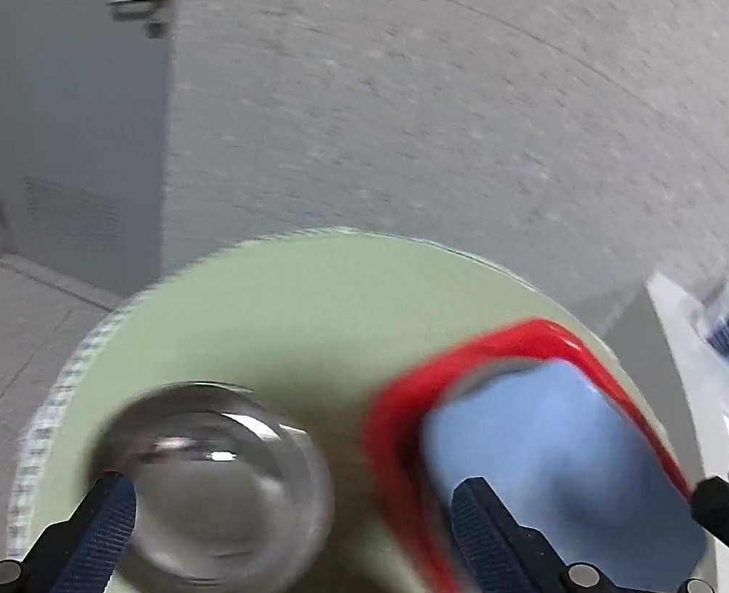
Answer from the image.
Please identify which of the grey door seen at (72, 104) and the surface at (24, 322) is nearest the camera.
grey door seen at (72, 104)

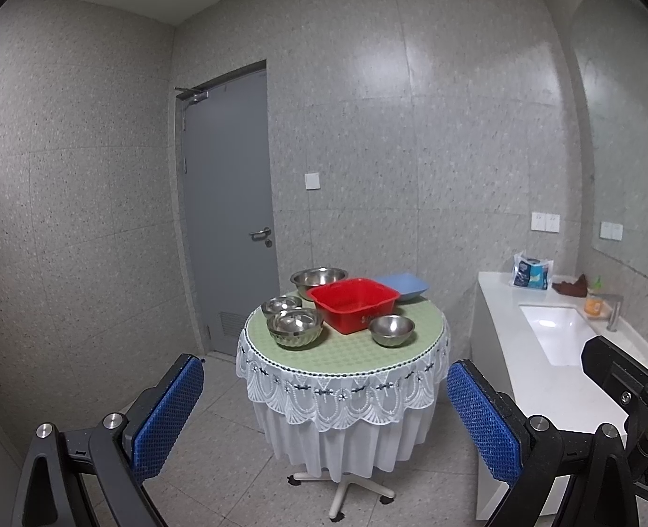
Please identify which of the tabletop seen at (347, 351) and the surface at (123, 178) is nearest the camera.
tabletop seen at (347, 351)

